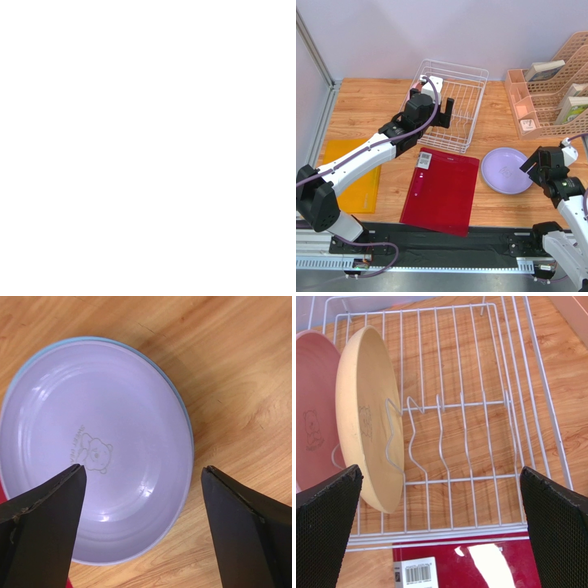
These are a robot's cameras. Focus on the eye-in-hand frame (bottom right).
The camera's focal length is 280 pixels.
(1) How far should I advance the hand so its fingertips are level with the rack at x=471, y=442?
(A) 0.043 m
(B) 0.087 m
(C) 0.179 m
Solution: (C) 0.179 m
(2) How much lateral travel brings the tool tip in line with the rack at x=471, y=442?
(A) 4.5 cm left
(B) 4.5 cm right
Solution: (B) 4.5 cm right
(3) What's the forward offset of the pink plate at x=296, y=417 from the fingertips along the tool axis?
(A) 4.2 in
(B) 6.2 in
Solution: (A) 4.2 in
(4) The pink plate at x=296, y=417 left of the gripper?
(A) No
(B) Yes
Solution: (B) Yes
